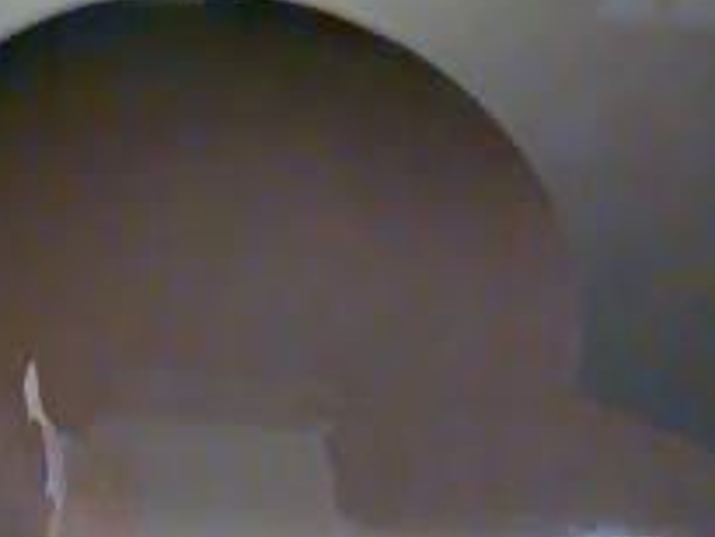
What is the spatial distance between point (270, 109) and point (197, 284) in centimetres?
1.3

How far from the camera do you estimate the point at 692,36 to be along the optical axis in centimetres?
6.6

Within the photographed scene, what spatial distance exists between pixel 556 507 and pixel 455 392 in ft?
0.040

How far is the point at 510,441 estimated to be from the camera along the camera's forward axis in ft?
0.263

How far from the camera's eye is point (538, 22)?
0.066 meters

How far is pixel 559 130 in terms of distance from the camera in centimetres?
6.9

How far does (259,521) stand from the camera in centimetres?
8.3

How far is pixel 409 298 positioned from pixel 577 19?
0.021 m

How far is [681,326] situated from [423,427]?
0.062 ft

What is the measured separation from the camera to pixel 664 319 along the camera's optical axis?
0.247 ft

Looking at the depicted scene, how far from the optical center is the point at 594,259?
73 mm

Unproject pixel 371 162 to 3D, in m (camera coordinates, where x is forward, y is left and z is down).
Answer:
(0.071, -0.001, -0.007)

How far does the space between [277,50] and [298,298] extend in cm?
1.7

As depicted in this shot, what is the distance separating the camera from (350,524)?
0.083m

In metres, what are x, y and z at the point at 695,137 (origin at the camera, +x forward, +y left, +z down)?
(0.069, -0.020, -0.008)

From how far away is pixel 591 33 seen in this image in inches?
2.60

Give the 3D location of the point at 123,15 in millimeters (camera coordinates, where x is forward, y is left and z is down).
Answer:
(66, 14, -15)
